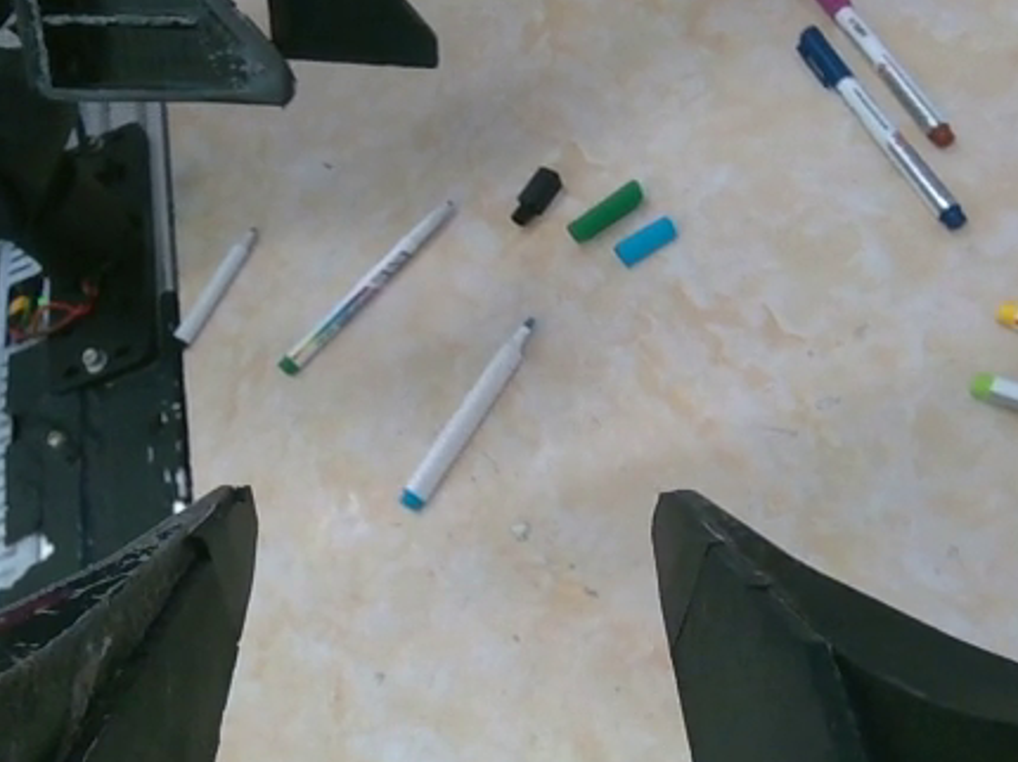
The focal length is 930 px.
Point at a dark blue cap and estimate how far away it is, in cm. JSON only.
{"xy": [817, 50], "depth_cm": 47.5}
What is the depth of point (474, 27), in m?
0.581
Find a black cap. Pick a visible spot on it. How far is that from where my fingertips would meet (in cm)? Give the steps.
Where the fingertips would meet: pixel (459, 505), depth ≈ 14.9 cm
Black cap: pixel (543, 188), depth ≈ 49.2 cm
Ahead = object depth - fingertip depth = 49.2 - 14.9 = 34.3 cm
Right of the fingertips ≈ 3.6 cm
Down from the fingertips ≈ -12.1 cm
Total distance = sqrt(ahead^2 + right^2 + down^2) = sqrt(34.3^2 + 3.6^2 + (-12.1)^2) = 36.5 cm
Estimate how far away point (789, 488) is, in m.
0.392
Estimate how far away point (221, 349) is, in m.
0.528
